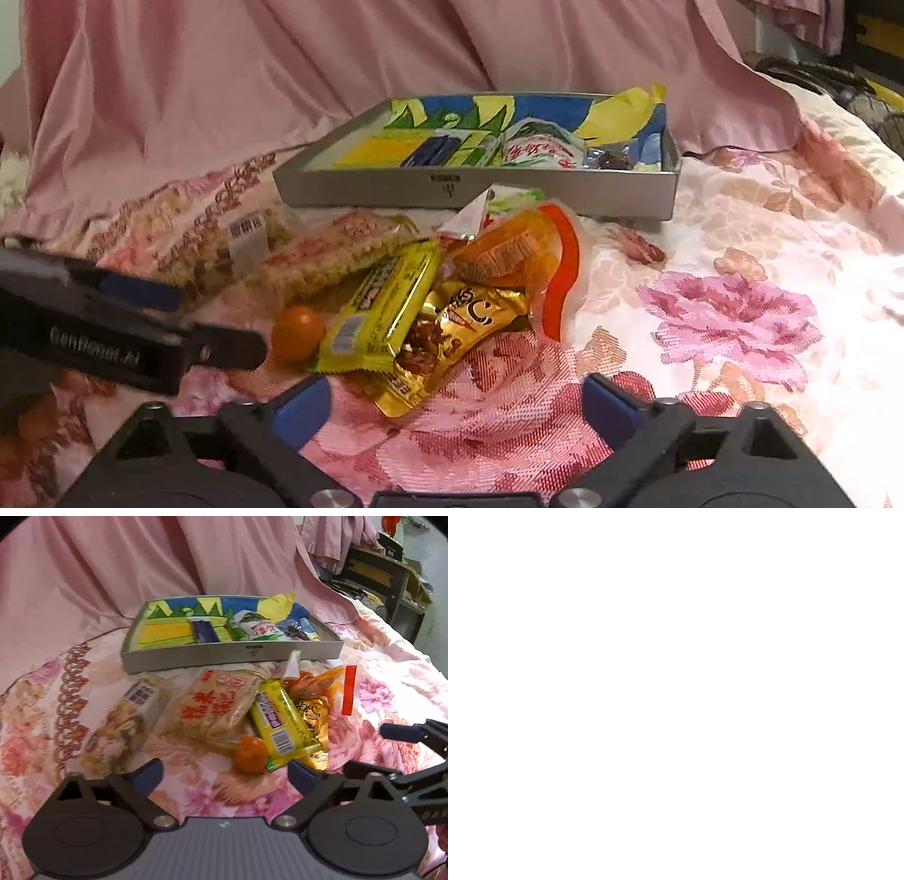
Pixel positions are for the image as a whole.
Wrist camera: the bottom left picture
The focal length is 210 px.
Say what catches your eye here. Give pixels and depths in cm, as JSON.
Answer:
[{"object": "bed", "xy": [392, 661], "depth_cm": 36.1}, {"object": "orange", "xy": [250, 753], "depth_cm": 17.9}]

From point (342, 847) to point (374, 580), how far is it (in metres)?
0.988

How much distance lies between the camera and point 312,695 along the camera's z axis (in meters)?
0.245

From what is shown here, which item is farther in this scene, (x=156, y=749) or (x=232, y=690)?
(x=232, y=690)

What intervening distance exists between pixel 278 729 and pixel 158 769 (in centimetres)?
12.9

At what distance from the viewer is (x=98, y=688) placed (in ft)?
0.805

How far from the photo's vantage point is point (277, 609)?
45.1 cm

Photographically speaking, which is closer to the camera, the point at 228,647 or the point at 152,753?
the point at 152,753

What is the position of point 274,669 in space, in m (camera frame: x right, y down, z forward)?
(0.073, -0.059, 0.294)

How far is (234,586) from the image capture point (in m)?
0.457

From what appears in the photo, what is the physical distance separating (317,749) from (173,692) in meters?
0.176

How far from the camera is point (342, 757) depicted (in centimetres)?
20.1

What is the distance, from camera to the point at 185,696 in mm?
224

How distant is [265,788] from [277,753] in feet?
0.121

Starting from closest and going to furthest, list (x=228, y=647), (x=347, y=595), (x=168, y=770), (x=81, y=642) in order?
(x=168, y=770) → (x=228, y=647) → (x=81, y=642) → (x=347, y=595)

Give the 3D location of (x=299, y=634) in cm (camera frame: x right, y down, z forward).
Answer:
(14.1, -14.5, 35.9)

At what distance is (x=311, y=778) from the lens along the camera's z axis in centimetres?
10.1

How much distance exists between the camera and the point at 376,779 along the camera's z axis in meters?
0.075
